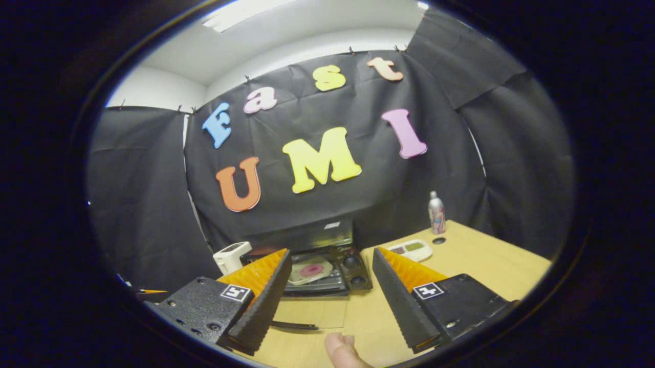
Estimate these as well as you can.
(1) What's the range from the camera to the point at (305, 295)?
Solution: It's 38 centimetres away.
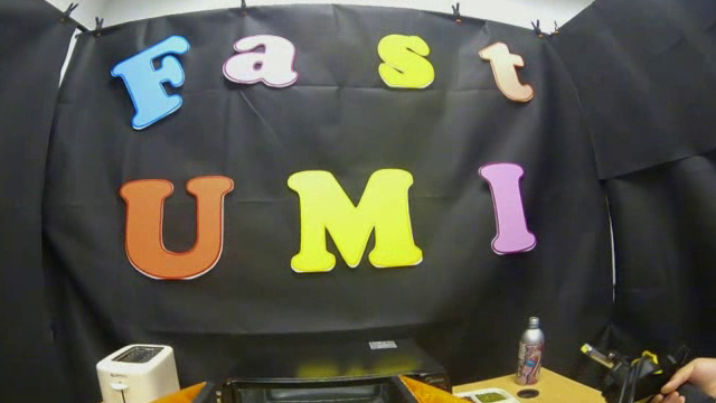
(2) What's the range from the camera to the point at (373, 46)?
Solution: It's 109 centimetres away.
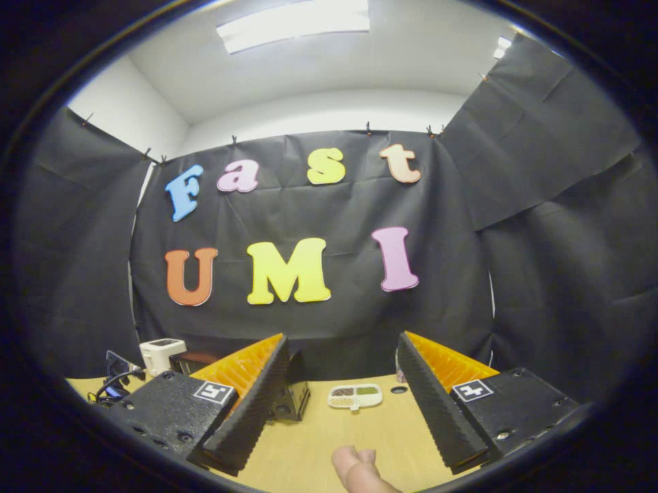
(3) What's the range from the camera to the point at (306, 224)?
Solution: It's 100 centimetres away.
